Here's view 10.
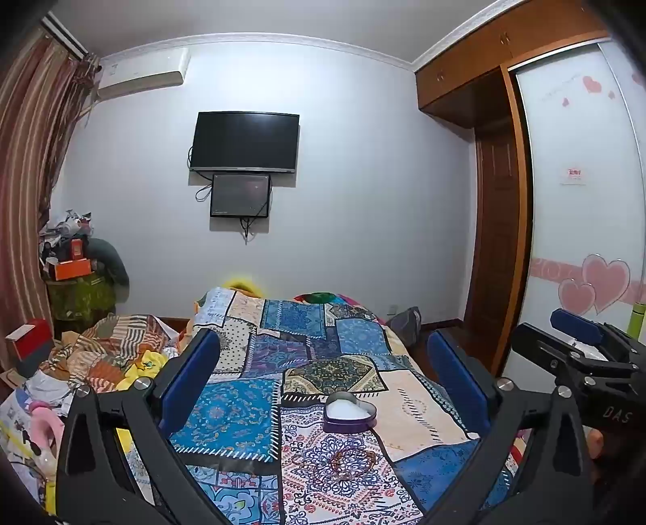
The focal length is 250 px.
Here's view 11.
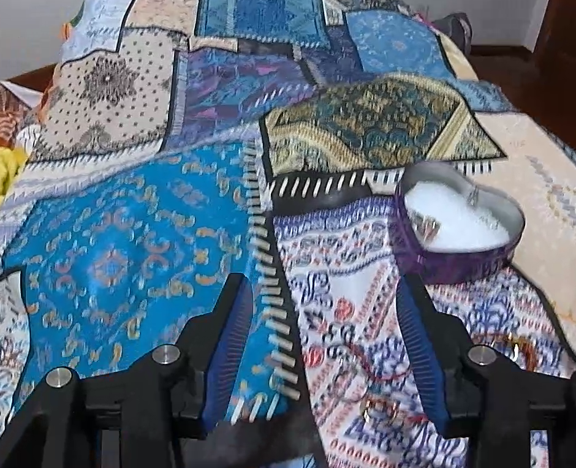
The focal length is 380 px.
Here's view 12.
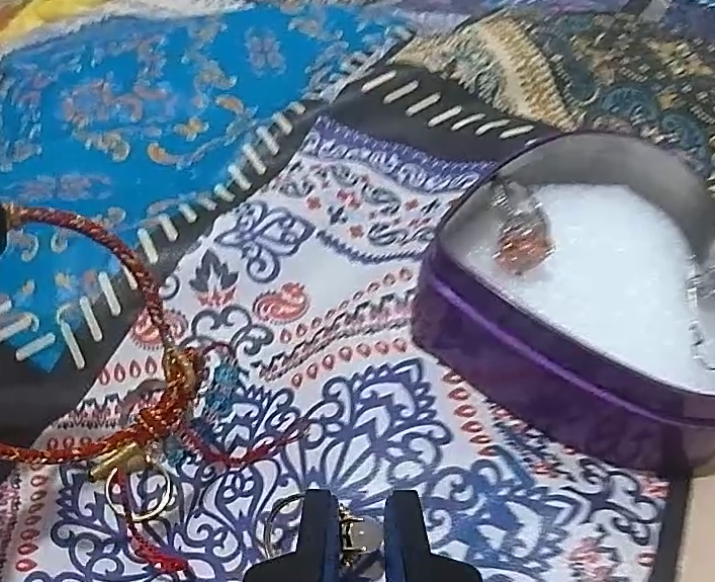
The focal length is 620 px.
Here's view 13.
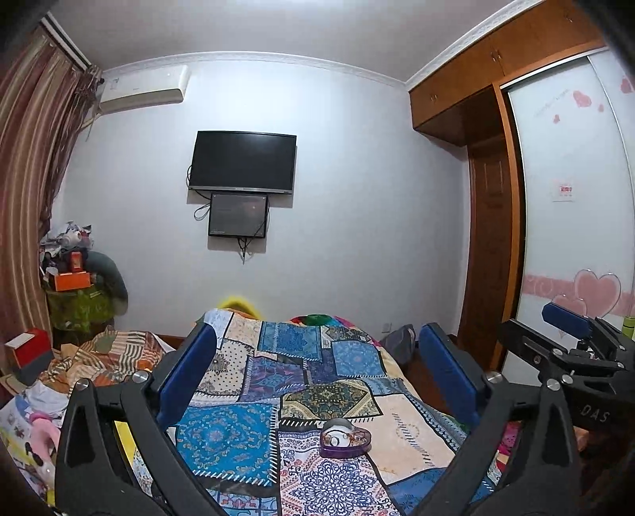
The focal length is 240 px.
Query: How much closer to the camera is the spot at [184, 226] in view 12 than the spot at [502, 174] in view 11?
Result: 0.11 m
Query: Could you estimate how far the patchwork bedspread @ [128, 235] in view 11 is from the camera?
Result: 0.28 m
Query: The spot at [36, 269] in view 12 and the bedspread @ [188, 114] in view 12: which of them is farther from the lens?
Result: the bedspread @ [188, 114] in view 12
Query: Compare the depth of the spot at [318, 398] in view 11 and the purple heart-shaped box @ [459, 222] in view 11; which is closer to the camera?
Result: the spot at [318, 398] in view 11
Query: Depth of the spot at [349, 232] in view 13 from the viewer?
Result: 1.83 m
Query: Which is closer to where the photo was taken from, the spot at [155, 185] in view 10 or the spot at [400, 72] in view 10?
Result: the spot at [155, 185] in view 10
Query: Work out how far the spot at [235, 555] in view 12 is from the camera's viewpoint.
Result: 0.13 m
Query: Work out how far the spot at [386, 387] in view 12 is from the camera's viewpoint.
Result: 0.16 m
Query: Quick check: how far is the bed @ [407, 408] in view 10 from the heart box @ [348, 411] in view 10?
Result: 0.13 m
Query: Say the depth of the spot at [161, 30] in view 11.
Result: 0.56 m
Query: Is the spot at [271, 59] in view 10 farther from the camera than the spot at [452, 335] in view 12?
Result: yes
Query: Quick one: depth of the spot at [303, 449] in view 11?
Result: 0.18 m
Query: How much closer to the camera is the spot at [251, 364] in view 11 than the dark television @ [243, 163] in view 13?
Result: 1.33 m
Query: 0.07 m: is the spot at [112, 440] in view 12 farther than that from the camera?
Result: yes
